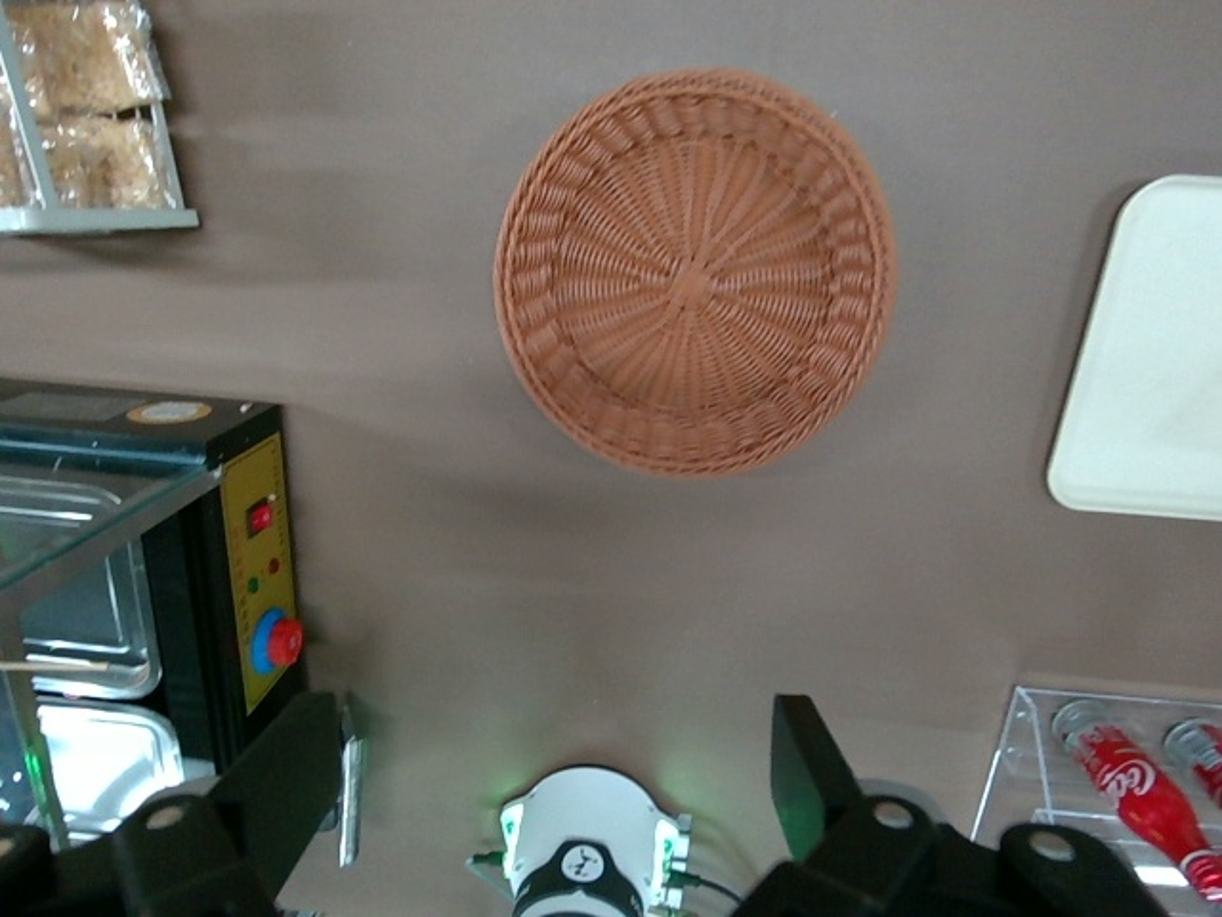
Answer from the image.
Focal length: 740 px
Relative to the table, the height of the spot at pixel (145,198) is 1.9 inches.
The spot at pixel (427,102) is 0.0 inches above the table.
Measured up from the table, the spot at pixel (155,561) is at 5.1 inches.
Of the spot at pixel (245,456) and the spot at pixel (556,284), the spot at pixel (245,456) is higher.
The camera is 24.3 inches above the table.
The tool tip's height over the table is 19.0 inches.
